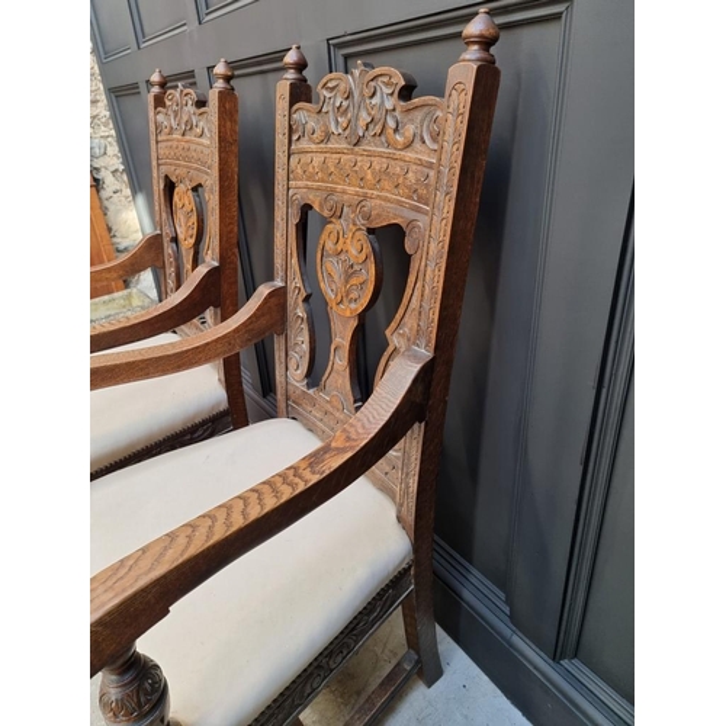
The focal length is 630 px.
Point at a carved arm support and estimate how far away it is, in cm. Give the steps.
Position in the image: (250, 514)
Opposite edges: (90, 633), (430, 378)
Apparent span = sqrt((430 - 90)^2 + (633 - 378)^2) = 425 px
Real span ≈ 43.4 cm
Distance from the camera = focal length * real span / apparent span = 630 * 43.4 / 425 = 64.3 cm
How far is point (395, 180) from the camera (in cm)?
79.3
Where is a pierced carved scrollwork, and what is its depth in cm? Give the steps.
Position in the image: (347, 296)
Opposite edges: (340, 408), (360, 201)
Apparent span = sqrt((360 - 340)^2 + (408 - 201)^2) = 208 px
Real span ≈ 30.0 cm
Distance from the camera = focal length * real span / apparent span = 630 * 30.0 / 208 = 90.9 cm
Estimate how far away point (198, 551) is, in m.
0.614
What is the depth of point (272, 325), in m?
1.054
